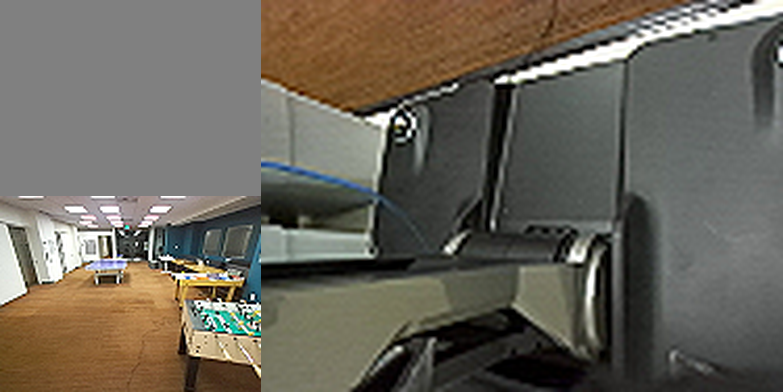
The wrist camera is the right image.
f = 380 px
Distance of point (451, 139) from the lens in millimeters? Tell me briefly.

Point (451, 139) sits 572 millimeters from the camera.

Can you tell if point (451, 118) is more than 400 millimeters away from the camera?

yes

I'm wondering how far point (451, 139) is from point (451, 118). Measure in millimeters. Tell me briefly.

The 3D distance between point (451, 118) and point (451, 139) comes to 36 millimeters.

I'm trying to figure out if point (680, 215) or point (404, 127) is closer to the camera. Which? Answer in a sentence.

Weighing point (680, 215) against point (404, 127) for camera distance, the nearer is point (680, 215).

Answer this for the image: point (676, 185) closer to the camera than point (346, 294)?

no

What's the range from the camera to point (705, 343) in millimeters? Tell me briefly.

Judging by eye, point (705, 343) is 370 millimeters from the camera.

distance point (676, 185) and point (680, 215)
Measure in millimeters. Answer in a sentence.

In the real scene, point (676, 185) and point (680, 215) are separated by 31 millimeters, point to point.

